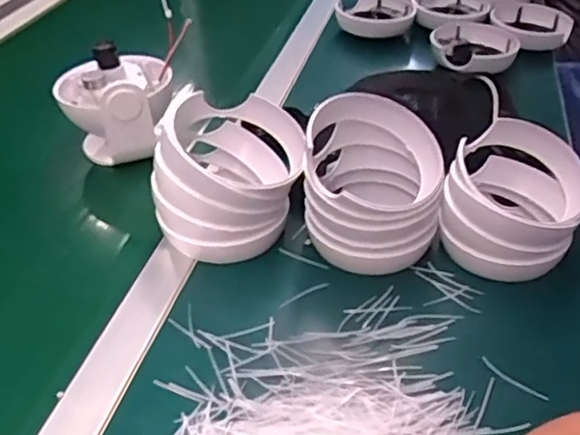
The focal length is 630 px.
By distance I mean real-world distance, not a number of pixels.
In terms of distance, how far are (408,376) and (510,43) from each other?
0.60 metres

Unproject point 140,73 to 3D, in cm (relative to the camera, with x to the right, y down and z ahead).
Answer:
(-16.1, -15.5, 71.7)

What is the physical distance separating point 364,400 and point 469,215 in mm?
178

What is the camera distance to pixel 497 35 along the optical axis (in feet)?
2.96

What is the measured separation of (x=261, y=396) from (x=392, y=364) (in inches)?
3.91

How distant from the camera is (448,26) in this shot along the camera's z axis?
912 millimetres

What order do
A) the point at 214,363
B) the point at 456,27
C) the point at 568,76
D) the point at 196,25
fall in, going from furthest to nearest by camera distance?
the point at 196,25, the point at 568,76, the point at 456,27, the point at 214,363

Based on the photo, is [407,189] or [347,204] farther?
[407,189]

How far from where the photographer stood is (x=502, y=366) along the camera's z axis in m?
0.45

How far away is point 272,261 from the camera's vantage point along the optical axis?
1.857ft

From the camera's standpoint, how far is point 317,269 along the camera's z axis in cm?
55.9

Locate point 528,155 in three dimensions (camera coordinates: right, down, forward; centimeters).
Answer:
(22.3, -5.7, 57.7)

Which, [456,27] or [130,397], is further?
[456,27]

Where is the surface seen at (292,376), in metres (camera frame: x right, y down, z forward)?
(0.002, 0.115, 0.453)

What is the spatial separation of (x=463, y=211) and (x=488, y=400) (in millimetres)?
158

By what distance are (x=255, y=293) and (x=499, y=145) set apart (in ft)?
0.86

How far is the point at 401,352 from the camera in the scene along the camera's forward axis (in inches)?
18.52

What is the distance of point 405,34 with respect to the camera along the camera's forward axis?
0.96m

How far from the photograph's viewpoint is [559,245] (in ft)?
1.67

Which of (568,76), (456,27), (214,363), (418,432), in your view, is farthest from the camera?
(568,76)

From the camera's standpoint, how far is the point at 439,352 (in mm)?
469

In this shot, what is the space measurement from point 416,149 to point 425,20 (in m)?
0.48

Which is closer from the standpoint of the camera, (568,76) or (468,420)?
(468,420)
